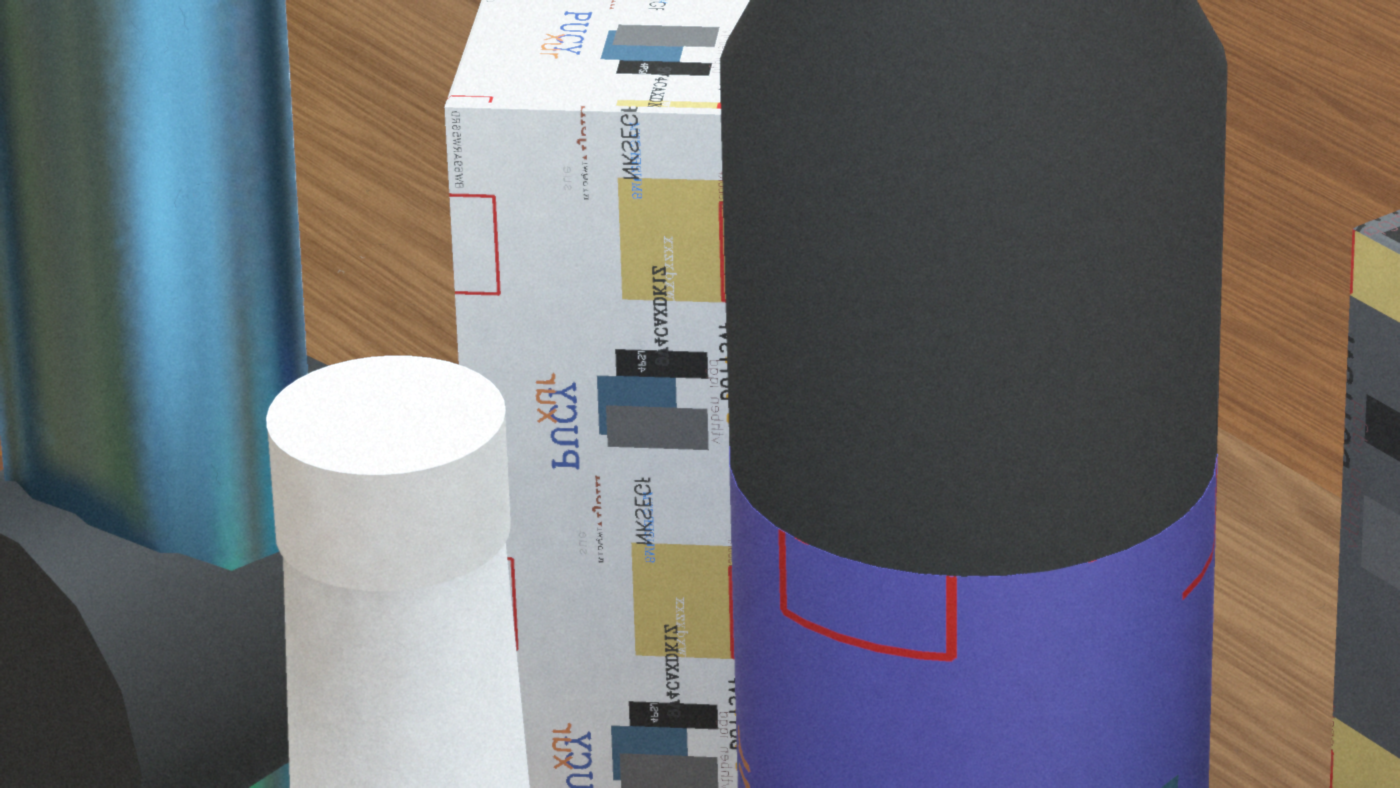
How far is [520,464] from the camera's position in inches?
42.09

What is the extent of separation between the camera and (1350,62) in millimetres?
3463

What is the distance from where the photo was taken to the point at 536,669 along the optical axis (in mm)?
1094

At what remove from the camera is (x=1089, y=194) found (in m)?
0.867

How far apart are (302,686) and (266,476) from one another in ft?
0.495

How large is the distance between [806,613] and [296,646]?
0.865 ft

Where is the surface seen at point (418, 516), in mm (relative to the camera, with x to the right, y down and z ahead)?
(-35, 15, 646)

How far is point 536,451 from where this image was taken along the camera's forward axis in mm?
1067

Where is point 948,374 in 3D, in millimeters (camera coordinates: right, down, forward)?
(42, -3, 880)

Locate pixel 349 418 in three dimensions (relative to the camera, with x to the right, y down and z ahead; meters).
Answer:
(-0.044, 0.003, 0.654)

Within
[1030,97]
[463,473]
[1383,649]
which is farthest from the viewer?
[1383,649]

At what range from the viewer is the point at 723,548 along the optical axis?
3.523 ft

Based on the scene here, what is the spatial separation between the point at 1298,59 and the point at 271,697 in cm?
270.4

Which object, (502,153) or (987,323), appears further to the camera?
(502,153)

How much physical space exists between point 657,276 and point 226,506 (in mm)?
247

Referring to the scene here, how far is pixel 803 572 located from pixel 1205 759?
9.3cm

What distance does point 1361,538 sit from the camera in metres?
1.024

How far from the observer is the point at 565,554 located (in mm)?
1079

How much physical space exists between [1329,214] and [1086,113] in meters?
2.433

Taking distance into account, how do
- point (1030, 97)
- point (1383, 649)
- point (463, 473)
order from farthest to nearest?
point (1383, 649) → point (1030, 97) → point (463, 473)

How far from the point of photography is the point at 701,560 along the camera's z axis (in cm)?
107.6

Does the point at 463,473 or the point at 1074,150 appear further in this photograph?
the point at 1074,150

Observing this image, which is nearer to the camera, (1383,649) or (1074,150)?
(1074,150)
